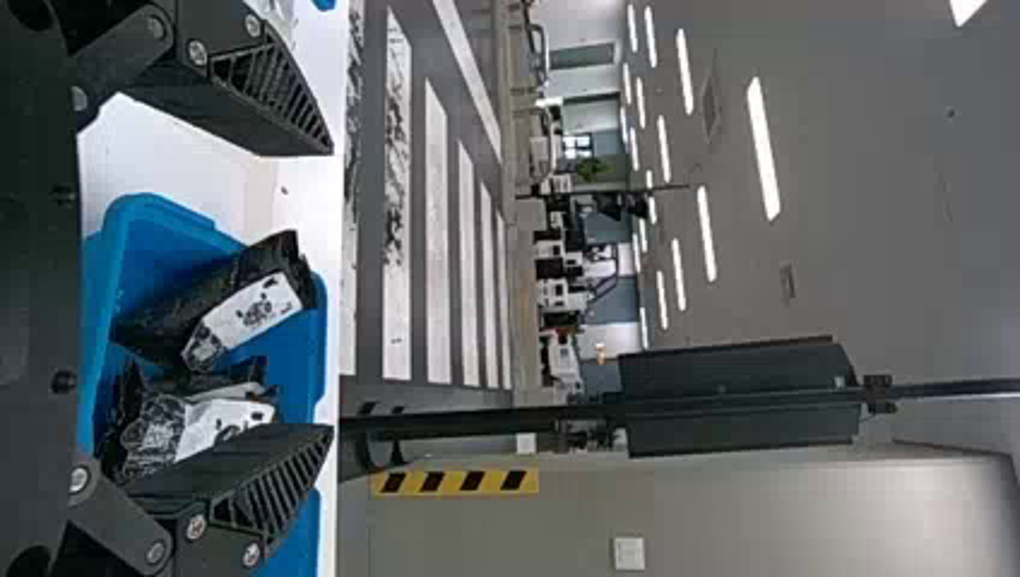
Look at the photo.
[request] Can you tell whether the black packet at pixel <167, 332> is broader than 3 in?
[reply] no
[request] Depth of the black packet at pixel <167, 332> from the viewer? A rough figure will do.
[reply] 38 cm from the camera.
